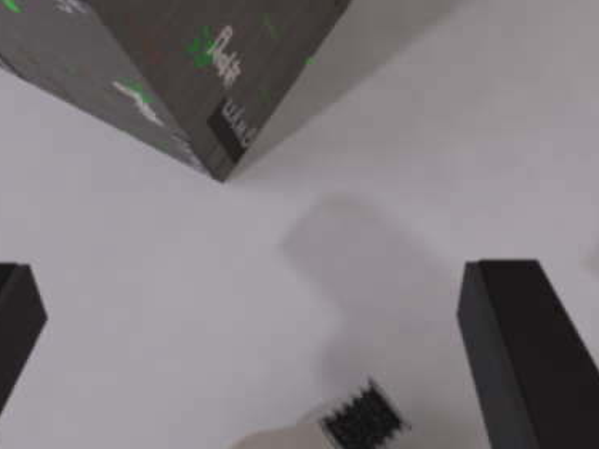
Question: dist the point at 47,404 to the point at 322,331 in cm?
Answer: 6.1

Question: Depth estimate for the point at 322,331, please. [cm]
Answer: 12.9

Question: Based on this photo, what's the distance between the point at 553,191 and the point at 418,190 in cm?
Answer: 2.8

